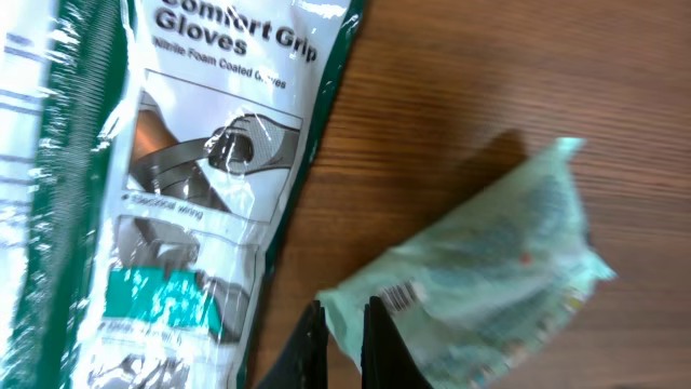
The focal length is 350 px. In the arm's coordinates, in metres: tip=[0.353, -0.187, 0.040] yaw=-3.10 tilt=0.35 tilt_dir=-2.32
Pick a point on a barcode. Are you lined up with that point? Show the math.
Barcode: at (400, 295)
Where the gripper would land: (312, 250)
Error right in the picture ≈ 0.030 m
Error up in the picture ≈ -0.013 m
Picture right, in the arm's axes = (cos(yaw), sin(yaw)) = (cos(-3.10), sin(-3.10)) = (-0.999, -0.042)
Picture up, in the arm's axes = (-sin(yaw), cos(yaw)) = (0.042, -0.999)
Move = error right * picture right + error up * picture up = 0.030 * (-0.999, -0.042) + (-0.013) * (0.042, -0.999) = (-0.031, 0.012) m
Target = tip + move = (0.353, -0.187) + (-0.031, 0.012) = (0.322, -0.175) m
Distance to move = sqrt((-0.031)^2 + 0.012^2) = 0.033 m
Lined up (within 0.02 m)? 0.033 >= 0.02, so no
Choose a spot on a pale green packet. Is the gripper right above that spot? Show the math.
Pale green packet: at (486, 282)
Where the gripper would land: (312, 250)
Error right in the picture ≈ 0.065 m
Error up in the picture ≈ -0.010 m
Picture right, in the arm's axes = (cos(yaw), sin(yaw)) = (cos(-3.10), sin(-3.10)) = (-0.999, -0.042)
Picture up, in the arm's axes = (-sin(yaw), cos(yaw)) = (0.042, -0.999)
Move = error right * picture right + error up * picture up = 0.065 * (-0.999, -0.042) + (-0.010) * (0.042, -0.999) = (-0.065, 0.007) m
Target = tip + move = (0.353, -0.187) + (-0.065, 0.007) = (0.288, -0.180) m
Distance to move = sqrt((-0.065)^2 + 0.007^2) = 0.065 m
Lined up (within 0.02 m)? 0.065 >= 0.02, so no
